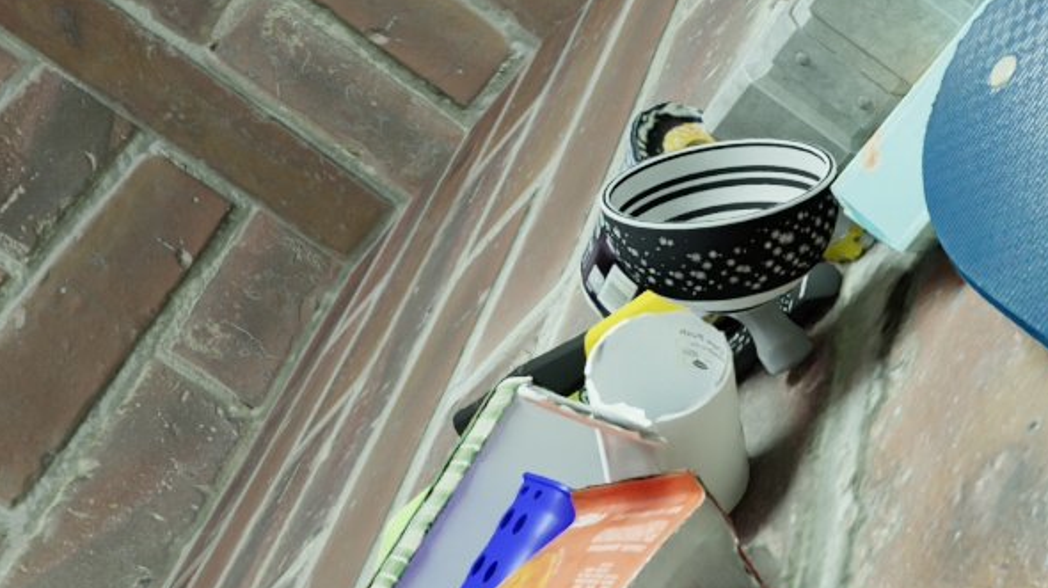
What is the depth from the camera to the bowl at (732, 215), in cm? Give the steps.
Opposite edges: (596, 222), (836, 222)
Physical size parallel to the image plane ~ 12.2 cm
Size in pixels = 836 - 596 = 240 px
Focal length ~ 1630 px
Distance = focal length * physical size / size in pixels = 1630 * 12.2 / 240 = 82.9 cm
